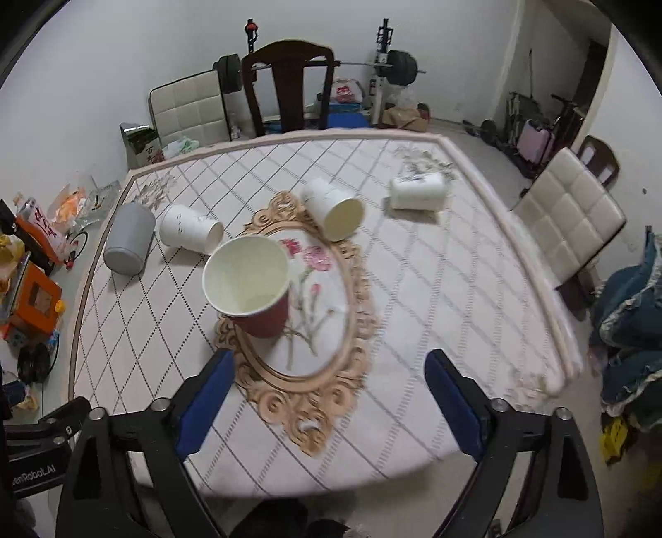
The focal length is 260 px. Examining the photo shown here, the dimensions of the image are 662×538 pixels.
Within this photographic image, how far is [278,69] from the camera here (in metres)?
0.81

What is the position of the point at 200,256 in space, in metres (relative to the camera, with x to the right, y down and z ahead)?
(-0.204, -0.040, 0.368)

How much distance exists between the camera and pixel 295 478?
22.0 centimetres

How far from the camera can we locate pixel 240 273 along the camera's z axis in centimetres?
25.7

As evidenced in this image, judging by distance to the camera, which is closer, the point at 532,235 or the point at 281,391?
the point at 281,391

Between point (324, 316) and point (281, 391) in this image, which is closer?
point (281, 391)

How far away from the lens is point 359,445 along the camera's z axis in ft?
0.80

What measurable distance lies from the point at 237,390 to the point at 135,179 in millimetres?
613

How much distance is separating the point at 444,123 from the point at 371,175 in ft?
8.44

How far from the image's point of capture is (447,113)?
2.10 meters

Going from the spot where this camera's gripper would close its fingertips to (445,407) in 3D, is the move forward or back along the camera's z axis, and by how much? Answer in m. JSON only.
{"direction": "back", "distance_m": 0.043}

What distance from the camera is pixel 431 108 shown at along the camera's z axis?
2.06 meters

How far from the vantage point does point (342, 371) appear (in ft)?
0.94

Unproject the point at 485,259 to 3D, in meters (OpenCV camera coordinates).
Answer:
(0.271, -0.039, 0.380)

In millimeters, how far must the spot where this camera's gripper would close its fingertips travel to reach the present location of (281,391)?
180

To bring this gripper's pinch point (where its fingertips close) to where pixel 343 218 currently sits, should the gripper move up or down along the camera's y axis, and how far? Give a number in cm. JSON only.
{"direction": "up", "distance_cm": 12.6}

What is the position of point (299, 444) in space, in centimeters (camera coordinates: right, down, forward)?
(-3.3, 18.1, 24.2)

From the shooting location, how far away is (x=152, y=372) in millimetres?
271

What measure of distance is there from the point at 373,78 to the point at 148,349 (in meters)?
2.31

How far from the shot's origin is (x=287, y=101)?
0.94m

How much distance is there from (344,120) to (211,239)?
164.5 cm

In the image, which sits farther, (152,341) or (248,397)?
(152,341)

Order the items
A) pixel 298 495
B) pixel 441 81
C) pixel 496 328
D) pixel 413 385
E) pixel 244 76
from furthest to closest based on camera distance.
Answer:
1. pixel 441 81
2. pixel 244 76
3. pixel 496 328
4. pixel 413 385
5. pixel 298 495

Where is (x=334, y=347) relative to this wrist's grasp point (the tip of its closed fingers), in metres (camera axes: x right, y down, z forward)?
(0.006, 0.043, 0.174)

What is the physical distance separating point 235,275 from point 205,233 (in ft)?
0.41

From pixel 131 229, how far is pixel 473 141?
9.804 feet

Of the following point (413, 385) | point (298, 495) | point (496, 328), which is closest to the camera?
point (298, 495)
